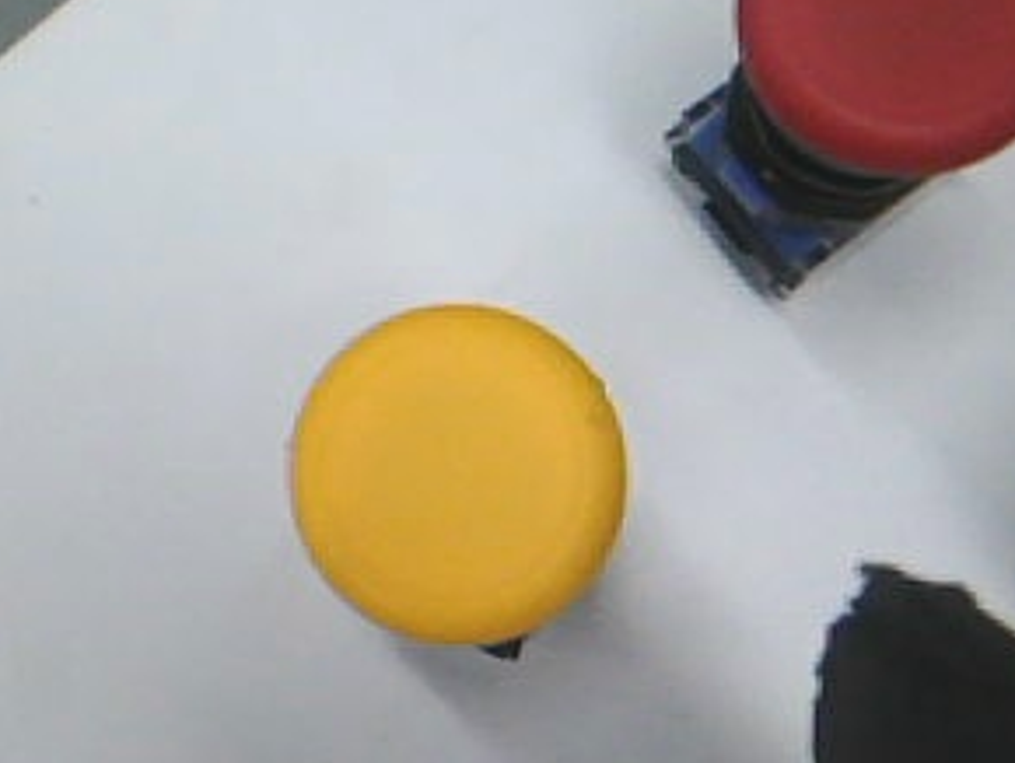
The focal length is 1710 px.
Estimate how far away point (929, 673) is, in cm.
10.7
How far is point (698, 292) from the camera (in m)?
0.269
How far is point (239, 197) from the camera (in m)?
0.277
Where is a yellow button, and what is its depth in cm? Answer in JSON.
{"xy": [463, 474], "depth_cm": 19.2}
